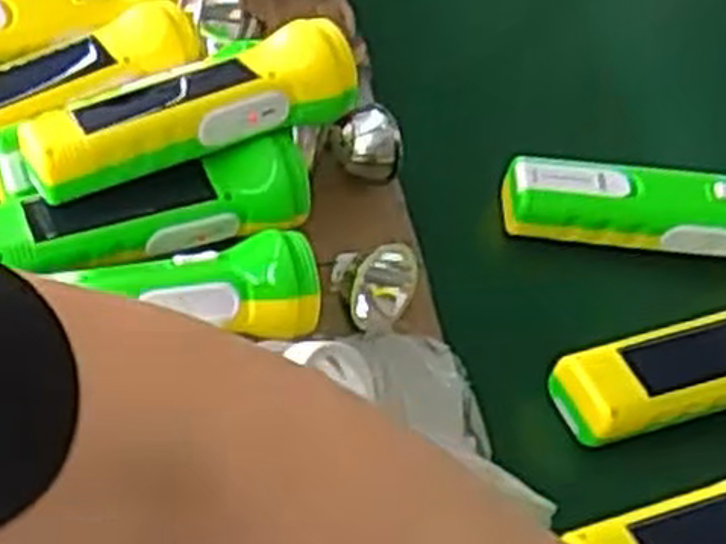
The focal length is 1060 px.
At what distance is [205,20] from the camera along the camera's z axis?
57.4 centimetres

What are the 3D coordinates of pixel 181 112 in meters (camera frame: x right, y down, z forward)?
(-0.085, -0.072, 0.476)

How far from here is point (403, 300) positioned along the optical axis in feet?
1.726

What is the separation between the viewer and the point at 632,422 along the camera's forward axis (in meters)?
0.507

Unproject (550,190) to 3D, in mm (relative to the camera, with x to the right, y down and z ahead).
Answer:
(88, -41, 571)

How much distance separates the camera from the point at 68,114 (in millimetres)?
479

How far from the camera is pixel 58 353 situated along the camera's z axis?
0.253m

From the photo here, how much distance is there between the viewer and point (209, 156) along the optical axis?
20.06 inches

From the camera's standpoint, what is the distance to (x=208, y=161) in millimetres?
511

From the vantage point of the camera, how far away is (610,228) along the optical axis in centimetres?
57.3

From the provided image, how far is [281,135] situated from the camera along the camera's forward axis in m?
0.526
